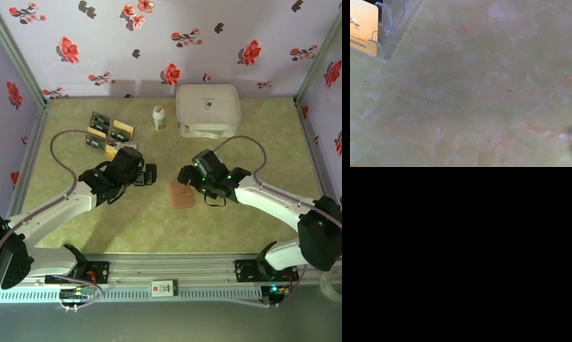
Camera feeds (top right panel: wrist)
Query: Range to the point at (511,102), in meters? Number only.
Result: 0.254
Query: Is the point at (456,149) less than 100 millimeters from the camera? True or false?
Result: false
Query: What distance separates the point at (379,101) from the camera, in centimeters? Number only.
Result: 24.9
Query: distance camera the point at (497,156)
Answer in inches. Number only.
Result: 9.4
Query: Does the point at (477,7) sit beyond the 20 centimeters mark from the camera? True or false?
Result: true
